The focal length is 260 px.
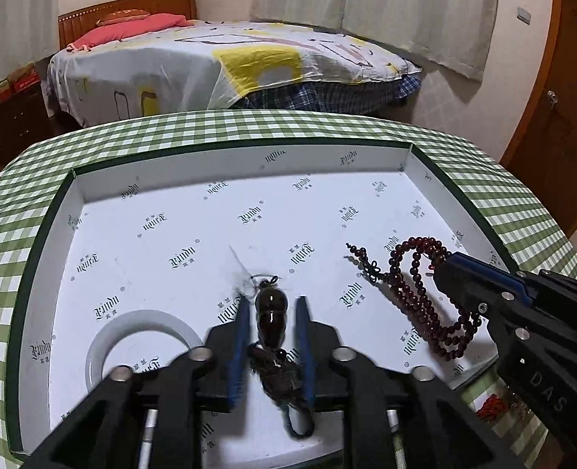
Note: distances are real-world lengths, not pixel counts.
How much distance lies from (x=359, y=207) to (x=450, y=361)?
13.9cm

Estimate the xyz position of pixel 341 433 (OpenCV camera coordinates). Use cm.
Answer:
(2.7, 9.6, 9.7)

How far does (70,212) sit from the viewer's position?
0.150 metres

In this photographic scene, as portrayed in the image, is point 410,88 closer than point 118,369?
No

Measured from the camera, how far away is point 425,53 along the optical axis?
42.76 inches

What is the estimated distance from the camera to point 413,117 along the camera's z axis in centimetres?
142.8

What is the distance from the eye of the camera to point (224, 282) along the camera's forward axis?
14.8cm

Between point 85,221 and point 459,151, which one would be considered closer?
point 85,221

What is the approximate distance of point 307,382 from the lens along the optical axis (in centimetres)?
7.1

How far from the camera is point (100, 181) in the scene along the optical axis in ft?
0.563

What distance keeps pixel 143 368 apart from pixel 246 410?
0.056 meters

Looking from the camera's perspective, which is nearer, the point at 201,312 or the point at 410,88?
the point at 201,312

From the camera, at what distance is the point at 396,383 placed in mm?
67

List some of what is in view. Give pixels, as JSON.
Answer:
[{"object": "brown wooden door", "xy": [557, 107]}]

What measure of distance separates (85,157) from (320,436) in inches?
14.89

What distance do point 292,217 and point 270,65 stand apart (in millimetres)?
383

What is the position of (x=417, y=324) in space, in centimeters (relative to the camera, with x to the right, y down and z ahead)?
(8.2, 5.6, 14.3)

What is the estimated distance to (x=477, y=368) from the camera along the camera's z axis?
0.403 ft
